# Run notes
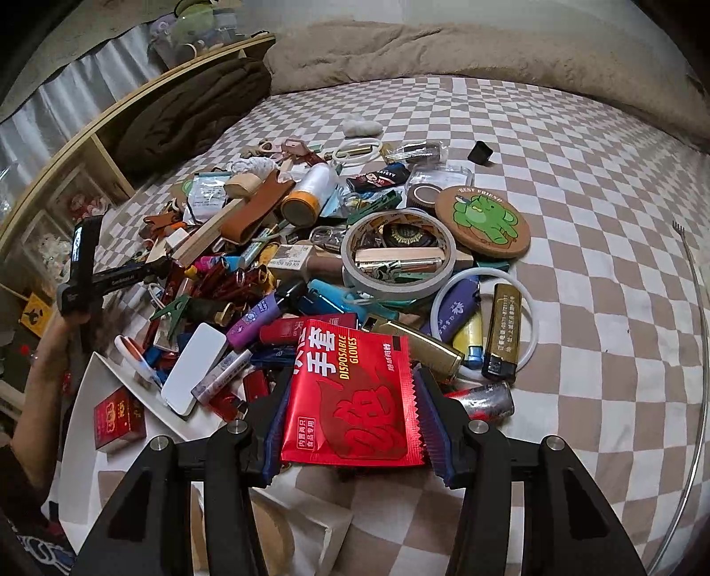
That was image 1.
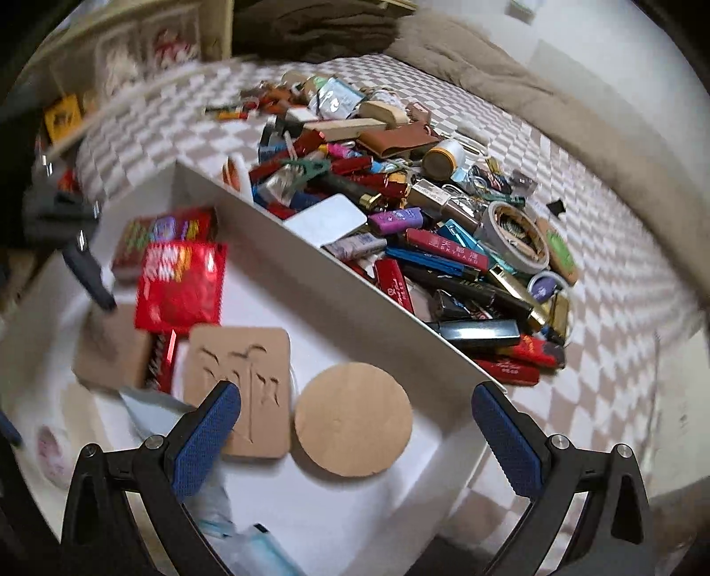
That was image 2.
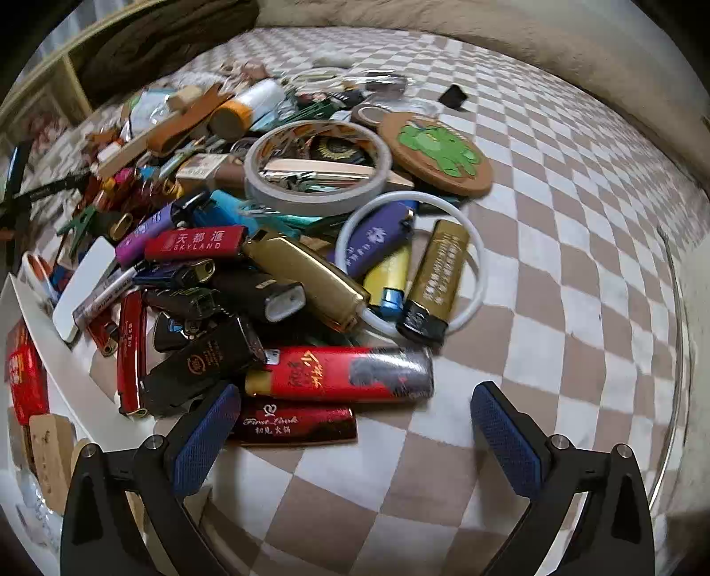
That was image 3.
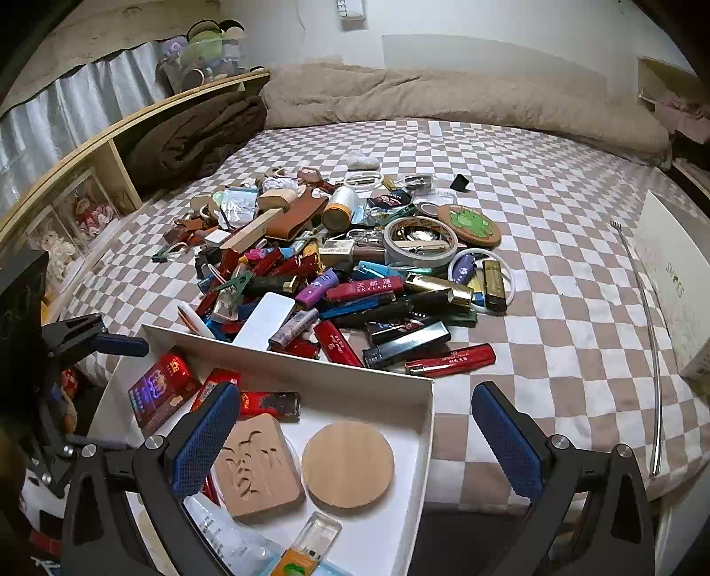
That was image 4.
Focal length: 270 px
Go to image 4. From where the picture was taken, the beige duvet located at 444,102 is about 31.3 in away.
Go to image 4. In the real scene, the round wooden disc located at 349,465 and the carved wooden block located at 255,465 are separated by 2.8 in, point to point.
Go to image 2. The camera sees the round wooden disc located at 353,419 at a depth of 5.7 in.
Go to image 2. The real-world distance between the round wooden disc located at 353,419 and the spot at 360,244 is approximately 5.3 in.
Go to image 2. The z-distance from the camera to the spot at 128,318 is 5.6 in.
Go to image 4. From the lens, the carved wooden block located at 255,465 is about 6.7 in away.
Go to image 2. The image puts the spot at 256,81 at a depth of 16.3 in.
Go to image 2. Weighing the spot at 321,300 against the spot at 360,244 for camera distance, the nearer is the spot at 321,300.
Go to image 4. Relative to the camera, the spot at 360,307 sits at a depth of 10.6 in.
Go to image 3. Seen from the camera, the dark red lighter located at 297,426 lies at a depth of 4.1 in.
